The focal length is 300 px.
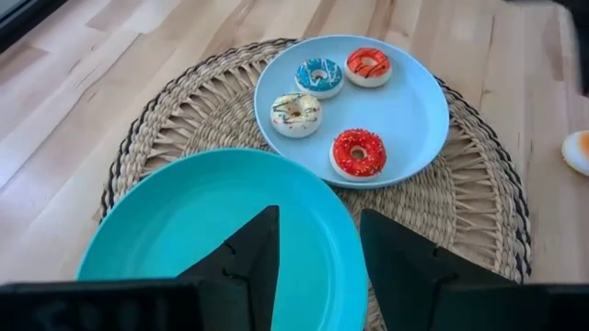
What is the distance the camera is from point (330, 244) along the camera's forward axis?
23.8 cm

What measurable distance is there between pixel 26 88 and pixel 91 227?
0.196 meters

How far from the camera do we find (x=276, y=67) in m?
0.318

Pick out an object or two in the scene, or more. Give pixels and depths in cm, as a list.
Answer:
- glossy green plate (185, 221): 24.5 cm
- smooth light-blue plate (414, 110): 30.9 cm

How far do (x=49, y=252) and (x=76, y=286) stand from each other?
0.273 m

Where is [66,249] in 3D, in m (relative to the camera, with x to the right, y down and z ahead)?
(-0.187, 0.066, 0.239)

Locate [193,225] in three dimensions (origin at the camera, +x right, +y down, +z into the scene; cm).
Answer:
(-8.5, 4.7, 24.4)

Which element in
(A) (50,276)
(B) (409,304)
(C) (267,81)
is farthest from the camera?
(C) (267,81)

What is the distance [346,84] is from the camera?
326 millimetres

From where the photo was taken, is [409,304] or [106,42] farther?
[106,42]

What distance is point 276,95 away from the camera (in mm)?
305

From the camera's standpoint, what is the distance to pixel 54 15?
0.380 m

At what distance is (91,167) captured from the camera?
0.276m

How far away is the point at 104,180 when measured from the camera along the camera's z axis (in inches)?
10.61

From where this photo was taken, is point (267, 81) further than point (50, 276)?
Yes

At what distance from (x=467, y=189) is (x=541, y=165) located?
88 millimetres

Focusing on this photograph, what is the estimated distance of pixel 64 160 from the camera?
0.917ft

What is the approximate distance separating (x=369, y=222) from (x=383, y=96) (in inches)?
9.94
